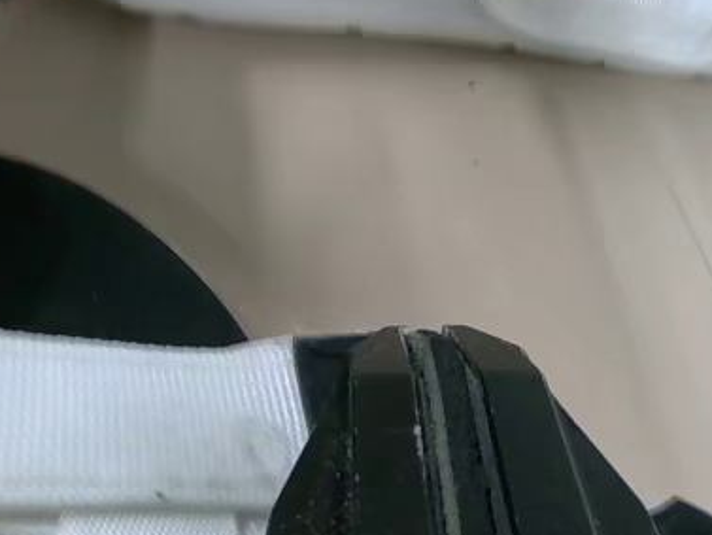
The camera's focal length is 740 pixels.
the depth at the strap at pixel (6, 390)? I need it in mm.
99 millimetres.
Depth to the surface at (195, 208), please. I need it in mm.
175 millimetres.
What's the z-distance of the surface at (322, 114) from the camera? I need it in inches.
8.0 inches.
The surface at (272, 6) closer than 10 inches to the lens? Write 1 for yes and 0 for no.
1
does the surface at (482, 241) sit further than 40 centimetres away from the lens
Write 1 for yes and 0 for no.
0
